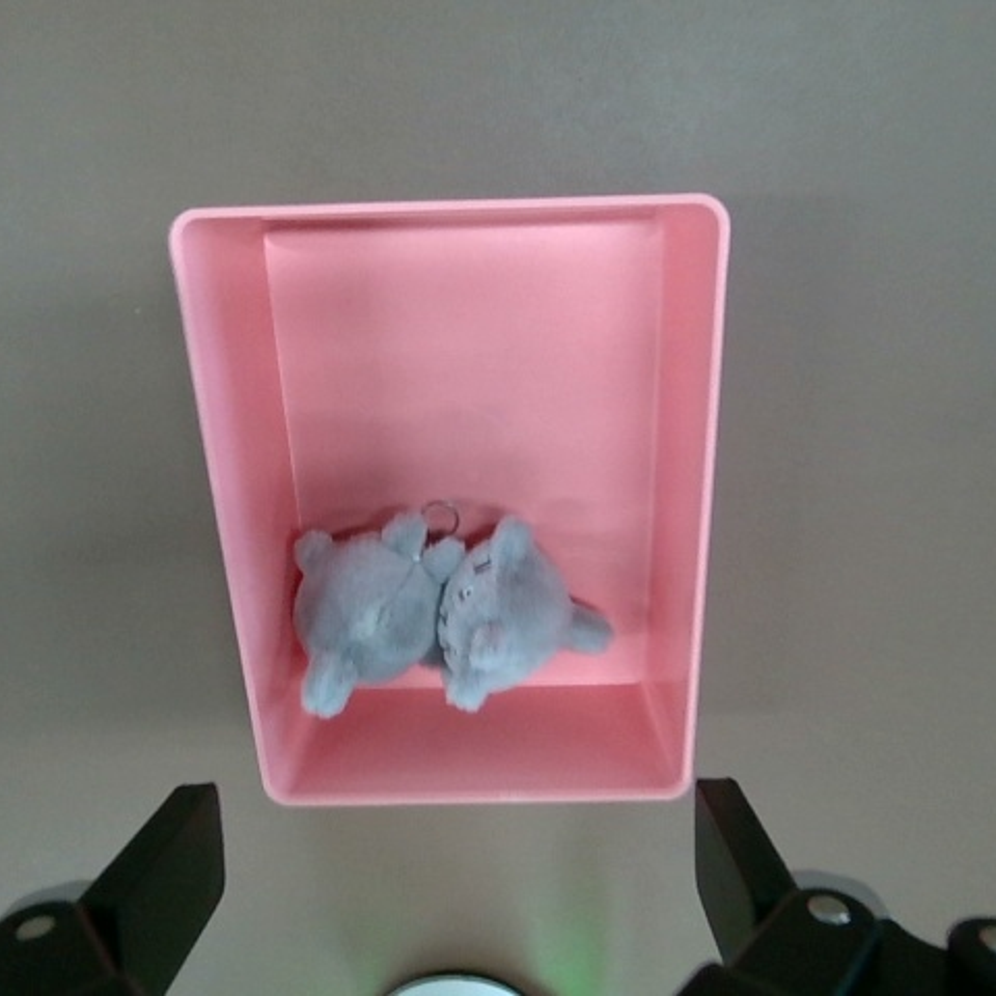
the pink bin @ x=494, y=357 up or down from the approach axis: up
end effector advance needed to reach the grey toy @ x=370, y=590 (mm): 285
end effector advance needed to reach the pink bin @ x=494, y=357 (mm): 310
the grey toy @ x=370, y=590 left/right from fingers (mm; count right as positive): -65
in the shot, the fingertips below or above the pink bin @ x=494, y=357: below
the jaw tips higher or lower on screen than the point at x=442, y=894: higher
